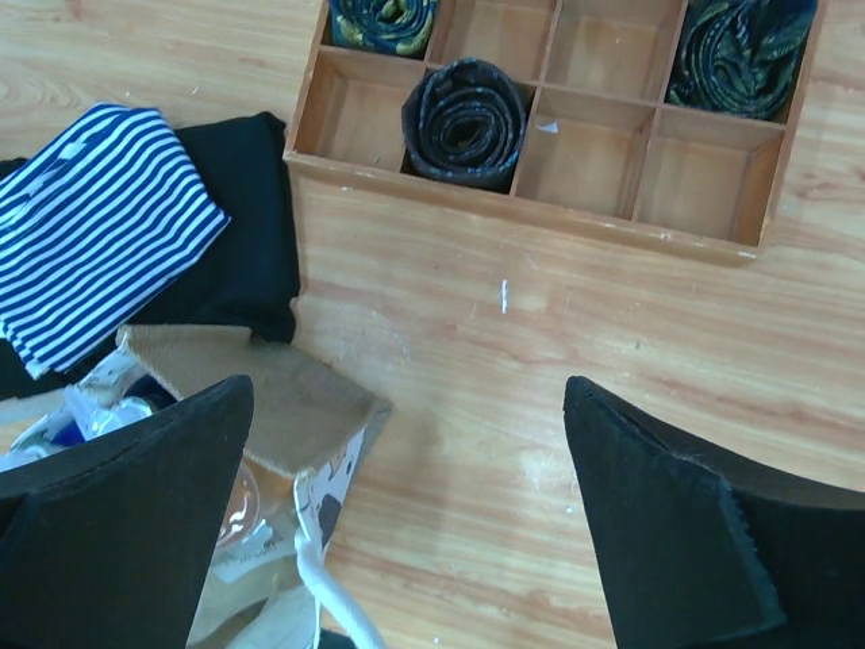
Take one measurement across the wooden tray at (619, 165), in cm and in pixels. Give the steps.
True size ~ 34.3 cm
Opposite edges: (312, 46), (794, 134)
Apparent size = sqrt((794 - 312)**2 + (134 - 46)**2) = 490 px
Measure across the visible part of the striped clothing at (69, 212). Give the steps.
True size ~ 15.1 cm
Opposite edges: (28, 160), (143, 304)
Apparent size = sqrt((143 - 28)**2 + (304 - 160)**2) = 184 px
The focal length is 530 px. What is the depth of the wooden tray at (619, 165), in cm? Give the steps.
Distance from the camera = focal length * true size / apparent size = 530 * 34.3 / 490 = 37.1 cm
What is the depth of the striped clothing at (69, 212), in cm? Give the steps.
Distance from the camera = focal length * true size / apparent size = 530 * 15.1 / 184 = 43.5 cm
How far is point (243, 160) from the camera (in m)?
0.42
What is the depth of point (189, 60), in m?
0.46
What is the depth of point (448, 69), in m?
0.36
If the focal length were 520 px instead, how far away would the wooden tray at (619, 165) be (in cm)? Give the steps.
Distance from the camera = focal length * true size / apparent size = 520 * 34.3 / 490 = 36.4 cm
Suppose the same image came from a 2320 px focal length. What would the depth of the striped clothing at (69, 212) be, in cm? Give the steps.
Distance from the camera = focal length * true size / apparent size = 2320 * 15.1 / 184 = 190.4 cm
